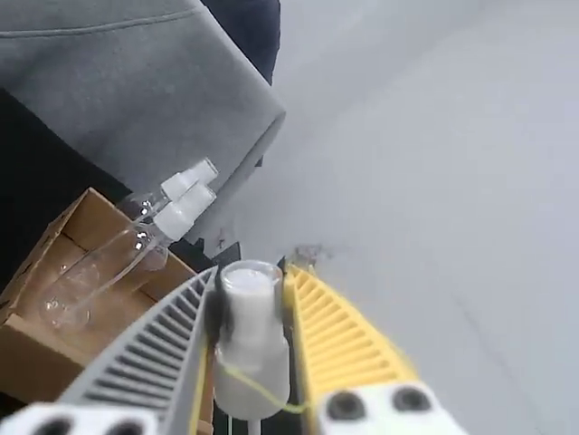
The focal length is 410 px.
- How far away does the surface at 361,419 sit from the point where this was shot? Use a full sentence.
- The surface at 361,419 is at a depth of 2.9 inches.
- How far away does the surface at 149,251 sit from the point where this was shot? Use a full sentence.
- The surface at 149,251 is at a depth of 11.6 inches.
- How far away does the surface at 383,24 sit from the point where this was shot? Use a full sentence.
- The surface at 383,24 is at a depth of 77.4 inches.
